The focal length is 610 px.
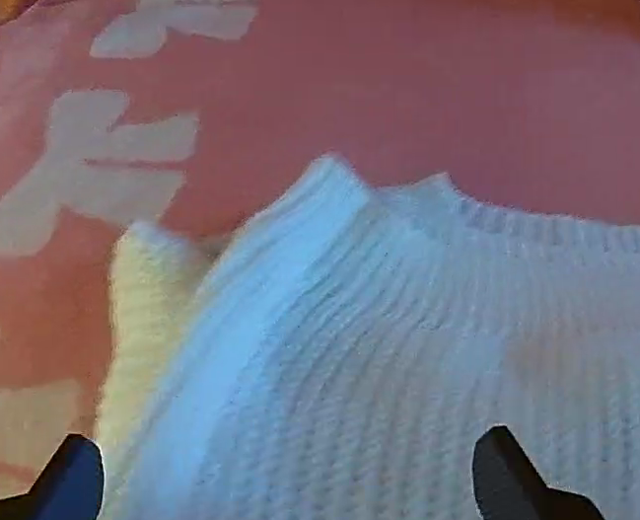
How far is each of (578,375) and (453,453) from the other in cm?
4.9

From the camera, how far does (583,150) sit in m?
0.256

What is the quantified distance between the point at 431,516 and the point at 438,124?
172 millimetres

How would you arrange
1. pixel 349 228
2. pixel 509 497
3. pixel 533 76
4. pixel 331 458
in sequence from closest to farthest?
pixel 509 497 < pixel 331 458 < pixel 349 228 < pixel 533 76

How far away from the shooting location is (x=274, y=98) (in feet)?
0.877

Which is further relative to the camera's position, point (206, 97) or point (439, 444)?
point (206, 97)

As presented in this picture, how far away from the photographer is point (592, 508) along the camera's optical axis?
0.272 feet

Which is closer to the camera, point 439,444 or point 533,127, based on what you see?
point 439,444

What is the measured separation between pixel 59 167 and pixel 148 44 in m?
0.086

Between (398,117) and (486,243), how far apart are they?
77 millimetres

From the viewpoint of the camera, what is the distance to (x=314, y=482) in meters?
0.149

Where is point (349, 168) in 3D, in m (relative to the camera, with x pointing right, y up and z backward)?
(0.012, 0.037, -0.244)

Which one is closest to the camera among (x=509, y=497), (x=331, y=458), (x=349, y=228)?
(x=509, y=497)

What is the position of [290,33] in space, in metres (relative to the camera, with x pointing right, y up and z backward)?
(-0.014, 0.114, -0.293)

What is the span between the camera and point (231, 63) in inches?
11.07

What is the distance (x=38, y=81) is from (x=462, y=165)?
213 mm

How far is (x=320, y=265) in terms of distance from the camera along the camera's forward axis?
0.649ft

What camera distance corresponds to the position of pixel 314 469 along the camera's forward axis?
0.498 feet

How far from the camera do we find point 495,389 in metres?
0.170

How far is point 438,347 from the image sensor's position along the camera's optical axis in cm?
18.1

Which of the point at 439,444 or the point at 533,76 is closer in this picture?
the point at 439,444

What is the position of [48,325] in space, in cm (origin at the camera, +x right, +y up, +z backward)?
(-9.7, -2.3, -20.3)

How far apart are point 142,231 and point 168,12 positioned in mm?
157
